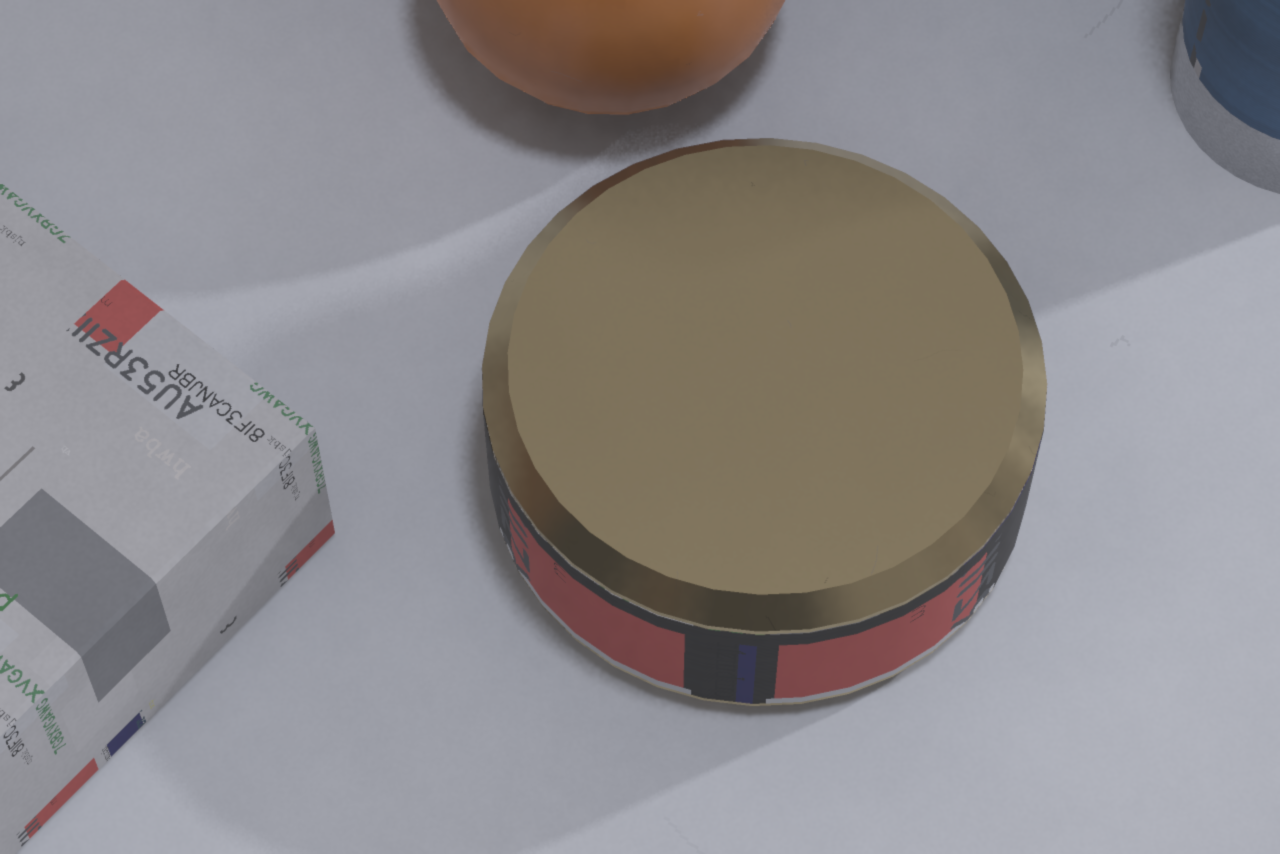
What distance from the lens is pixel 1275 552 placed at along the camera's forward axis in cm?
49.9

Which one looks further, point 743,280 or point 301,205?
point 301,205

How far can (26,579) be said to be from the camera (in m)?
0.457

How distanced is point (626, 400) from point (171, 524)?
69mm

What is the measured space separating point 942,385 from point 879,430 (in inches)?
0.48

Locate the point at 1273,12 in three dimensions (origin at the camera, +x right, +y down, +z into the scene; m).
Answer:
(0.098, -0.064, 0.493)

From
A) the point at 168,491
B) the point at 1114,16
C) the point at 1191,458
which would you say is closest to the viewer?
the point at 168,491

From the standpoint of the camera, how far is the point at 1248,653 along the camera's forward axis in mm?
491

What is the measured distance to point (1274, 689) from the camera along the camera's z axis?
1.601 ft

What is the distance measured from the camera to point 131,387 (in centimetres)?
47.2

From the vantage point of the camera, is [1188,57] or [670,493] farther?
[1188,57]

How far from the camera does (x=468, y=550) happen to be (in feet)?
1.638

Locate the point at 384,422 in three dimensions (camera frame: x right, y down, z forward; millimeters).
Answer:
(-41, -1, 510)

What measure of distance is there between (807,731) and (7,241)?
14.3 centimetres

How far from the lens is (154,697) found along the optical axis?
482 millimetres

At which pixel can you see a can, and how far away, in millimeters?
(762, 419), 471 millimeters

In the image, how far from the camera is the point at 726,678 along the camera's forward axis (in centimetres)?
47.4

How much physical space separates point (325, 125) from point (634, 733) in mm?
122
